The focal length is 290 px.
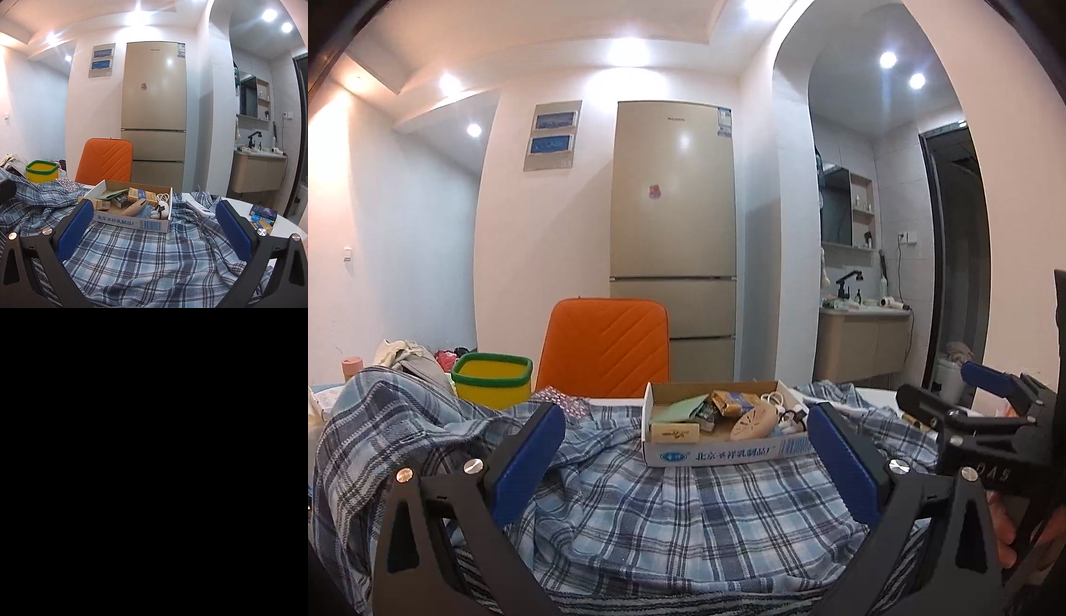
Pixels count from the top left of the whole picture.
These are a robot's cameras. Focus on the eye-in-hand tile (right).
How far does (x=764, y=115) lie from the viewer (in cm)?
131.6

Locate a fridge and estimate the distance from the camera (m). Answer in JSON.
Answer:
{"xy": [673, 236], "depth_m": 1.139}

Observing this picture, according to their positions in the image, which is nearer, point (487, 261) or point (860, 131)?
point (487, 261)

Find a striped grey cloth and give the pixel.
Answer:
[678, 604]

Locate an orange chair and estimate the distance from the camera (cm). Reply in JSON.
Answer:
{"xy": [605, 345], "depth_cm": 73.3}

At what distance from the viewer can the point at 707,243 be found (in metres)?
1.169

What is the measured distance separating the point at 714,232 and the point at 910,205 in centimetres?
167.8

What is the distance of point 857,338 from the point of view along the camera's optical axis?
1.452 meters

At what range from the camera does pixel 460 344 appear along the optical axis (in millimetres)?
2677

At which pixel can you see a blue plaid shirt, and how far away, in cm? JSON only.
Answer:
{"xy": [667, 511], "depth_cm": 25.0}

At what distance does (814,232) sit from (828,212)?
62.3cm

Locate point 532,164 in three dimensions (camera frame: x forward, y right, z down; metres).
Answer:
(1.415, -0.947, -0.957)

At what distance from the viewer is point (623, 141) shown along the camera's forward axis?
1.040 meters

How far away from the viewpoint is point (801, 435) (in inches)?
13.33

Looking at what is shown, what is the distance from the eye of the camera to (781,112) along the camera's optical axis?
1217 mm

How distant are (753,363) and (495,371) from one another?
1.448m

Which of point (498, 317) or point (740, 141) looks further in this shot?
point (740, 141)

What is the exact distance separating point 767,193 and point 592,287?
1.103m

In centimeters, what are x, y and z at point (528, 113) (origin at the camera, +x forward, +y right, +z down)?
(134.1, -104.8, -135.9)

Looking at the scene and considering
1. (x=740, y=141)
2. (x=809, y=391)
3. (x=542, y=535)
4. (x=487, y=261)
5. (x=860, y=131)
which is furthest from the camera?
(x=860, y=131)

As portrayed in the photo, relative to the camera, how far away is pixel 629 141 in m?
1.046
